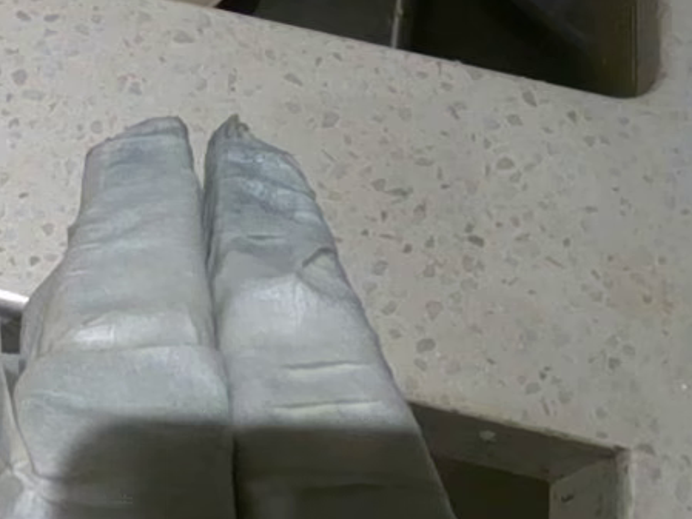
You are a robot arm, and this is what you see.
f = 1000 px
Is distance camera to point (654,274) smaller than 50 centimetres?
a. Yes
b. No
a.
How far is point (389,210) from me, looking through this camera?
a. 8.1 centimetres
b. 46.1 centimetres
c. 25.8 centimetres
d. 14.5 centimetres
c.
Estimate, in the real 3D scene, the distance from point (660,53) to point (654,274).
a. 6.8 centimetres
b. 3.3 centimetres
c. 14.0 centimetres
a.
